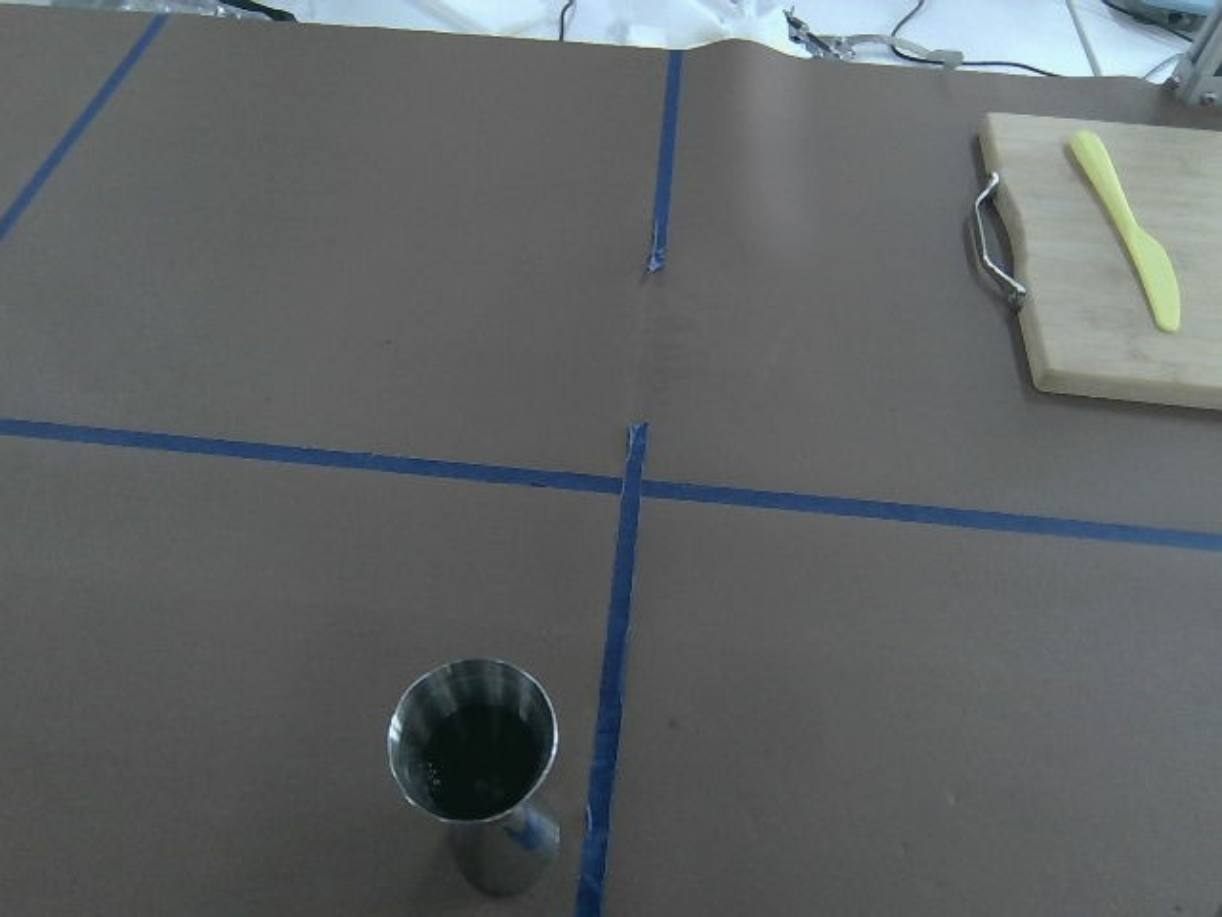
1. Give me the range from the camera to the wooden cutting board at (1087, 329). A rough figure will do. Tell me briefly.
The estimated depth of the wooden cutting board at (1087, 329) from the camera is 0.49 m.
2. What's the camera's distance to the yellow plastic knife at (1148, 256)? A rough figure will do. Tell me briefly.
The range from the camera to the yellow plastic knife at (1148, 256) is 0.51 m.
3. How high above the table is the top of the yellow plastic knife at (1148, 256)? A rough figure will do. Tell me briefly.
The top of the yellow plastic knife at (1148, 256) is 0.02 m above the table.
